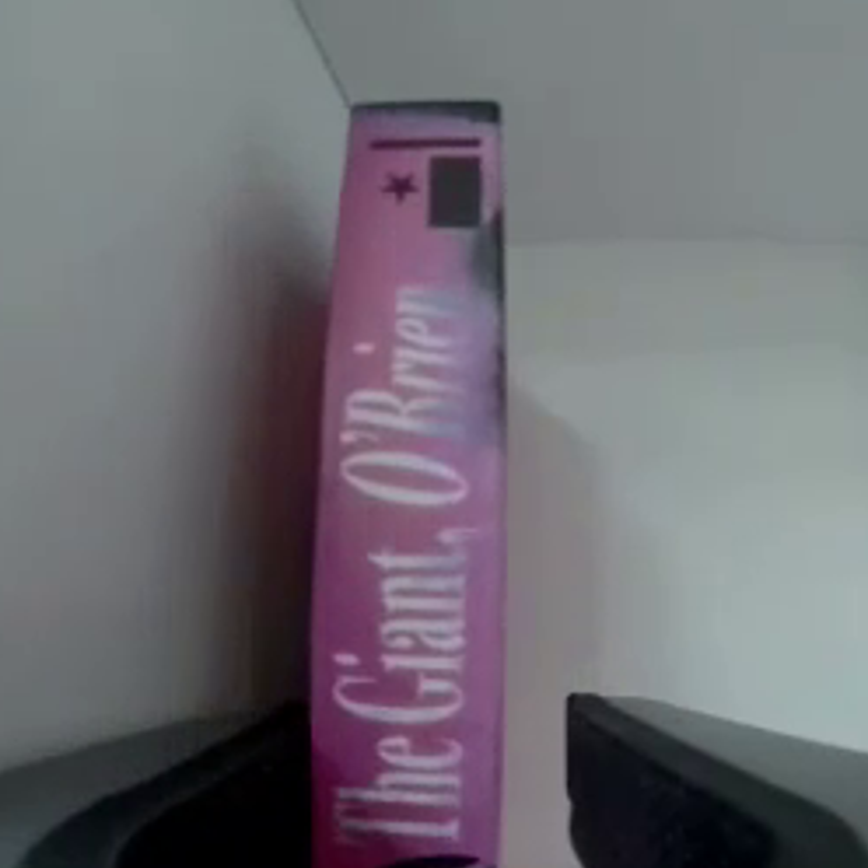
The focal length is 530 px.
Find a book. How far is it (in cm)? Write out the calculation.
Pixel: (411, 631)
Opposite edges: (309, 651), (505, 651)
Span in the image = 505 - 309 = 196 px
Actual span ≈ 3.0 cm
Distance = focal length · actual span / span in the image = 530 · 3.0 / 196 = 8.1 cm
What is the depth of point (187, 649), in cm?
8.4
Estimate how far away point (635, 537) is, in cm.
22.0
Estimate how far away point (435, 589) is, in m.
0.080
